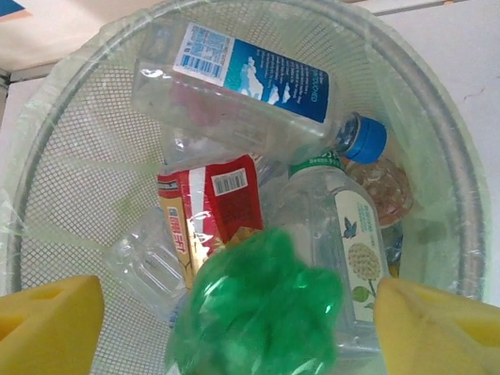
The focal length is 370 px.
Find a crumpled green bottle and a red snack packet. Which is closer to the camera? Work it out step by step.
Crumpled green bottle: at (259, 313), depth ≈ 13.4 cm
Red snack packet: at (212, 204), depth ≈ 21.1 cm
Comparison: 13.4 < 21.1
Closer to the camera: crumpled green bottle
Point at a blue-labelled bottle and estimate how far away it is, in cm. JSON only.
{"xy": [254, 82], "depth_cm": 19.7}
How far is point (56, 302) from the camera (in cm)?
7.5
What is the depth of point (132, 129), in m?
0.29
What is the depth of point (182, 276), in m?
0.27
